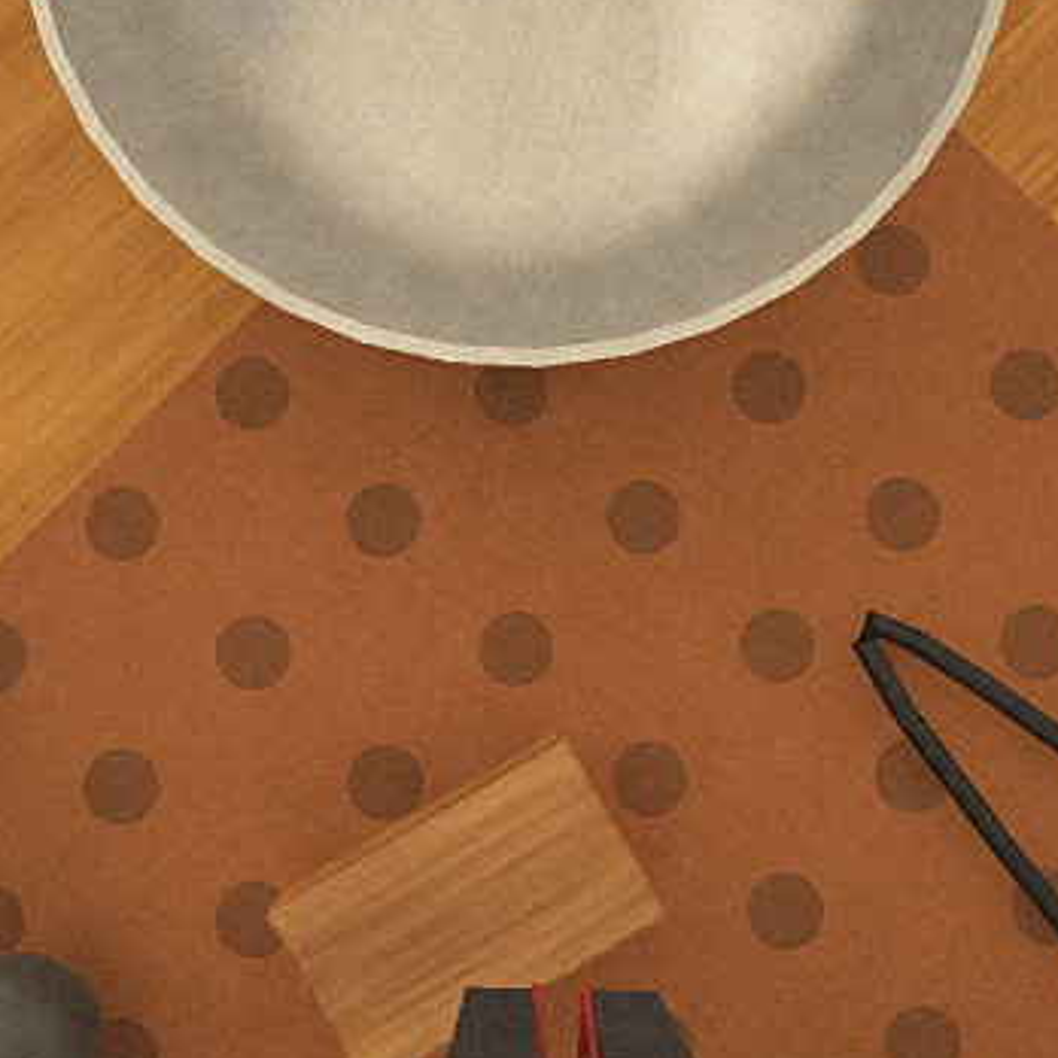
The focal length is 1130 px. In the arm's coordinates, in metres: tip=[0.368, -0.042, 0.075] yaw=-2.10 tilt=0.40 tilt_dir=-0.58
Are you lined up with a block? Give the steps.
Block: pixel (463, 907)
Where the gripper would land: (508, 884)
Offset right in the image ≈ -0.009 m
Offset up in the image ≈ -0.005 m
Image right, in the arm's axes = (cos(yaw), sin(yaw)) = (cos(-2.10), sin(-2.10)) = (-0.505, -0.863)
Image up, in the arm's axes = (-sin(yaw), cos(yaw)) = (0.863, -0.505)
Move = offset right × image right + offset up × image up = -0.009 × (-0.505, -0.863) + (-0.005) × (0.863, -0.505) = (0.000, 0.010) m
New position = tip + move = (0.368, -0.042) + (0.000, 0.010) = (0.368, -0.032) m
Length of the move = √(0.000² + 0.010²) = 0.010 m
Lined up (within 0.02 m)? 0.010 < 0.02, so yes
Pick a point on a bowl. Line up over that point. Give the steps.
Bowl: pixel (518, 89)
Where the gripper would land: (508, 884)
Offset right in the image ≈ 0.000 m
Offset up in the image ≈ 0.178 m
Image right, in the arm's axes = (cos(yaw), sin(yaw)) = (cos(-2.10), sin(-2.10)) = (-0.505, -0.863)
Image up, in the arm's axes = (-sin(yaw), cos(yaw)) = (0.863, -0.505)
Move = offset right × image right + offset up × image up = 0.000 × (-0.505, -0.863) + 0.178 × (0.863, -0.505) = (0.154, -0.090) m
New position = tip + move = (0.368, -0.042) + (0.154, -0.090) = (0.522, -0.132) m
Length of the move = √(0.154² + (-0.090)²) = 0.178 m
Already lined up (within 0.02 m)? 0.178 ≥ 0.02, so no
